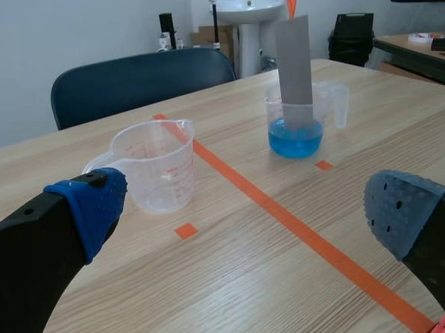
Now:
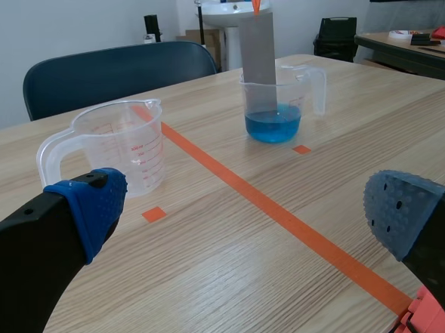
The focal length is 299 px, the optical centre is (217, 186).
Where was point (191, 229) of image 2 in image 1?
[222, 247]
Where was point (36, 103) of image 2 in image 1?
[63, 111]
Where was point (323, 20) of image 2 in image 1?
[339, 16]
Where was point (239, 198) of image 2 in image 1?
[265, 215]
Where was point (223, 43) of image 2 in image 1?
[236, 40]
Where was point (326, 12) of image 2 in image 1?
[343, 8]
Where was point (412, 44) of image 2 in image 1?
[433, 49]
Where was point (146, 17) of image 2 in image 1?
[161, 16]
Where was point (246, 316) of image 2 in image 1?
out of view
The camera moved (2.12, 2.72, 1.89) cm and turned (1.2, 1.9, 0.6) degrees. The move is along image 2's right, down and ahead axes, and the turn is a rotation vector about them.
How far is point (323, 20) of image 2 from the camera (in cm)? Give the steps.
Match in image 1: (339, 16)
Lens distortion: small
Corrected for the turn = (339, 16) rotated by (-1.2, -1.9, -0.6) degrees = (325, 25)
Shift in y = 25 - 20 = 5 px, too small to triangulate
Depth by eye ≈ 233.3 cm
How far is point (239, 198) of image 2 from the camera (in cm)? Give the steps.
Match in image 1: (265, 215)
Lens distortion: small
Corrected for the turn = (265, 215) rotated by (-1.2, -1.9, -0.6) degrees = (255, 221)
Shift in y = 221 - 198 = 23 px
Pixels from centre = 221 - 186 = 35 px
Depth = (focal length * move down - pixels from centre * move ahead) / shift = (299 * 2.72 - 35 * 1.89) / 23 = (813.28 - 66.15) / 23 = 747.13 / 23 = 32.5 cm
